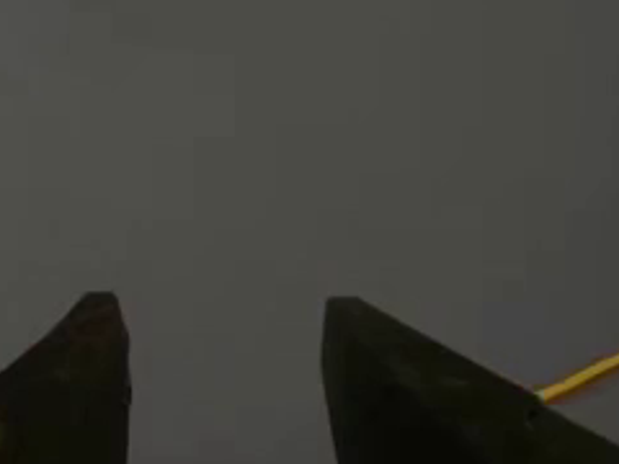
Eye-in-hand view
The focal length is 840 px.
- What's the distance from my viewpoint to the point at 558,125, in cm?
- about 21.7 cm
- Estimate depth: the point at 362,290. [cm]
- about 19.2 cm
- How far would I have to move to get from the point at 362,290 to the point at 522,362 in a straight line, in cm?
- about 3.6 cm
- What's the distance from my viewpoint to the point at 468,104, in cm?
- about 21.9 cm
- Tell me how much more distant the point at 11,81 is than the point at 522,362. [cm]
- about 3.5 cm
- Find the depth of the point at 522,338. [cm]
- about 18.8 cm
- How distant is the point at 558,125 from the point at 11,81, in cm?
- about 14.3 cm
